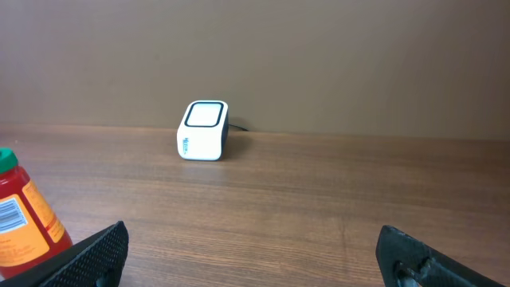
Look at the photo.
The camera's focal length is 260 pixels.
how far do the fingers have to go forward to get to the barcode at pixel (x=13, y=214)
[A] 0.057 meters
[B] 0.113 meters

[B] 0.113 meters

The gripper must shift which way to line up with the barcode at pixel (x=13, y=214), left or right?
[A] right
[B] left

[B] left

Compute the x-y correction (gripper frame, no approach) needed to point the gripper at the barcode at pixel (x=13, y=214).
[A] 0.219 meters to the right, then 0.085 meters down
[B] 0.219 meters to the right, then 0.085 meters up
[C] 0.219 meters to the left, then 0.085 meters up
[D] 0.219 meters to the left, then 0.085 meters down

[D] 0.219 meters to the left, then 0.085 meters down

